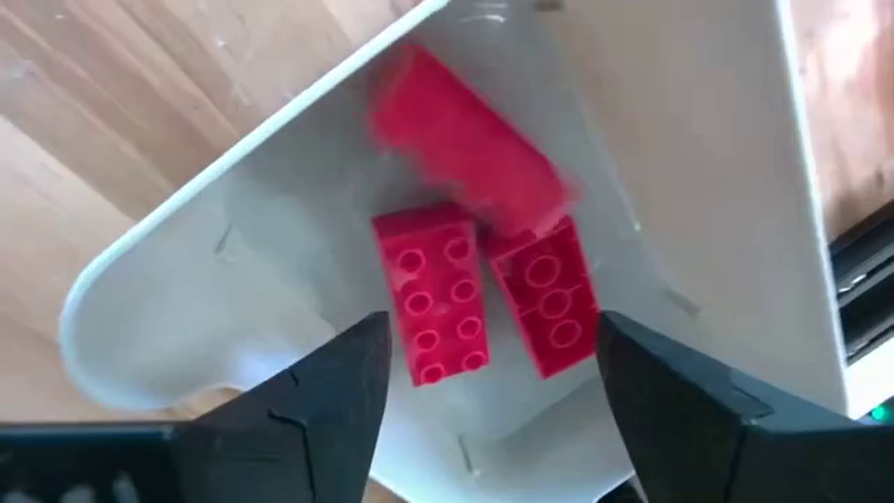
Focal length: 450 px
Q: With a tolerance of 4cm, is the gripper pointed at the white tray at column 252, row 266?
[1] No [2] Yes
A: [1]
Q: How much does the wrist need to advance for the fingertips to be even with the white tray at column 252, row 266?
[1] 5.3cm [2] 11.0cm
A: [1]
